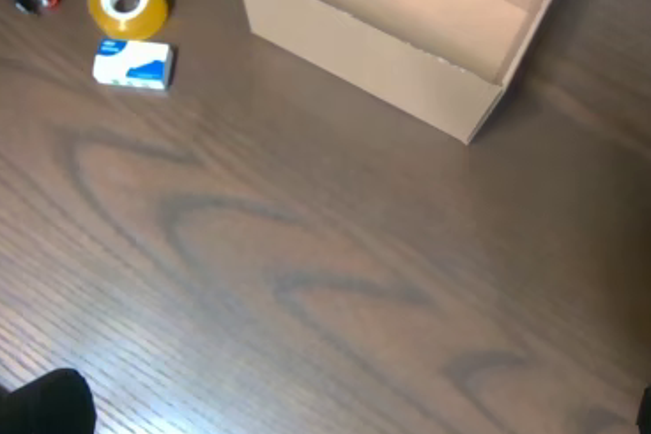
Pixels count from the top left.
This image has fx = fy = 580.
> Stitching this image onto the right end of a panorama, would the tape roll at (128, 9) sit nearer the stitch line than the far edge?
yes
> Which way should I slide the crop box to centre the tape roll, left or right?
left
> If the two vertical halves of the frame changed places, would the small blue-and-white box at (133, 62) be found to the right of the centre line?
yes
> To push the small blue-and-white box at (133, 62) out of the shot without it ever being centred, should the camera turn right or left?
right
